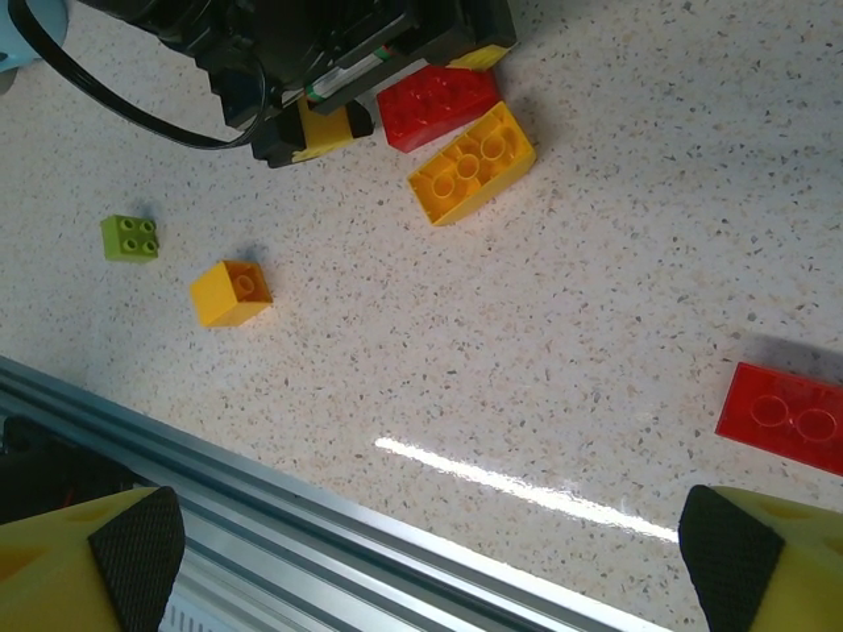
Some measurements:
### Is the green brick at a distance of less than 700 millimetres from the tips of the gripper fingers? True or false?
true

